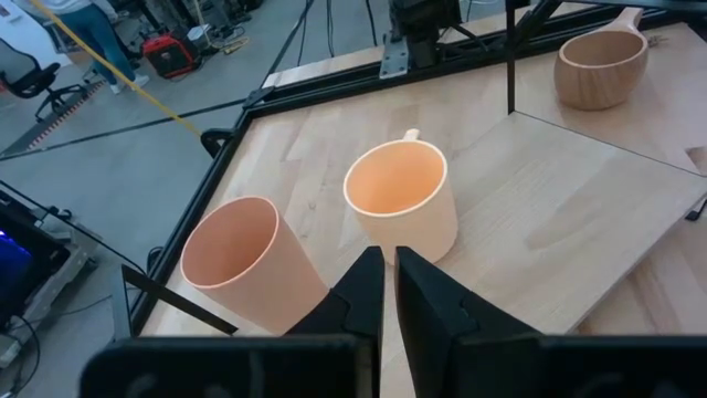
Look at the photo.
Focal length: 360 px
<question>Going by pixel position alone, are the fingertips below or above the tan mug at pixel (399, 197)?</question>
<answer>below</answer>
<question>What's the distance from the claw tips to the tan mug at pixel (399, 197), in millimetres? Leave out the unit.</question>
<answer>238</answer>
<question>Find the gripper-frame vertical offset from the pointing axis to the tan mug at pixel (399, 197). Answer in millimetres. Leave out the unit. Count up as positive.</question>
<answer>-58</answer>
